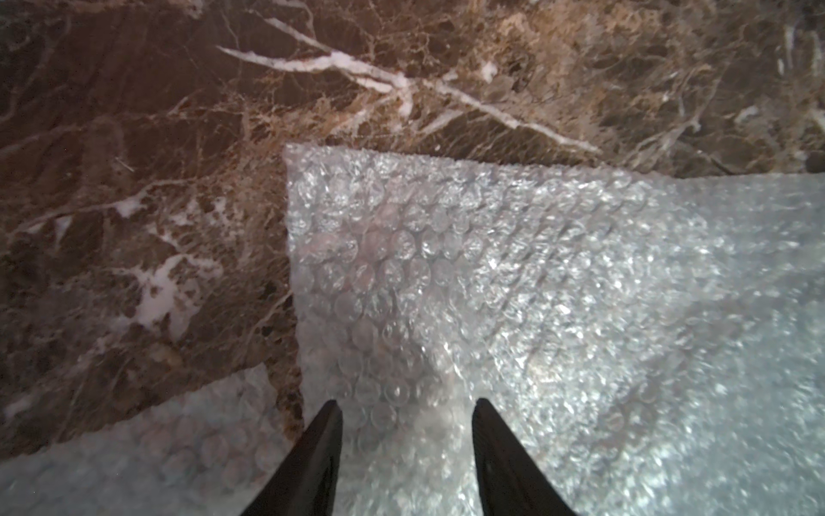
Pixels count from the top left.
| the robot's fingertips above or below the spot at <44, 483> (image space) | above |
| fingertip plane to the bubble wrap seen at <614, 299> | 4 cm |
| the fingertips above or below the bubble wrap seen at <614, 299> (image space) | below |
